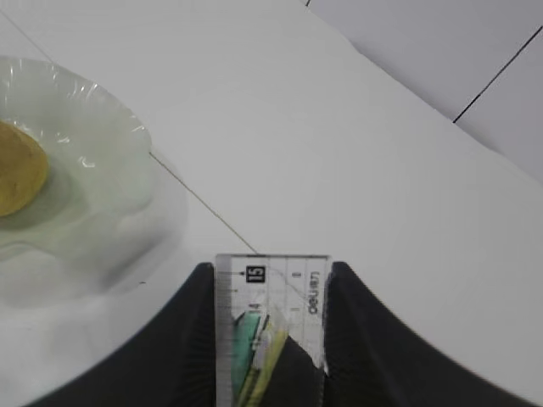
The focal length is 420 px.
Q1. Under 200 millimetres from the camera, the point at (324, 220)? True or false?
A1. false

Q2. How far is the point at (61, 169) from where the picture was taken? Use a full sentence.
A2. From the viewpoint of this photo, the point at (61, 169) is 395 millimetres away.

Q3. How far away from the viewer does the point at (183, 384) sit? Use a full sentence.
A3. Looking through the camera, the point at (183, 384) is about 72 millimetres away.

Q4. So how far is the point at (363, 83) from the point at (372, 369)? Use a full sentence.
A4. Measured in 3D, the distance from the point at (363, 83) to the point at (372, 369) is 765 millimetres.

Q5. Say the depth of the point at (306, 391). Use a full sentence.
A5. The point at (306, 391) lies at roughly 131 millimetres from the camera.

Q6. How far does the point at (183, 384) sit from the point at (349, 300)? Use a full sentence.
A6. The estimated distance from the point at (183, 384) to the point at (349, 300) is 40 millimetres.

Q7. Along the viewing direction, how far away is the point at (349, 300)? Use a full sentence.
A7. The estimated depth of the point at (349, 300) from the camera is 93 millimetres.

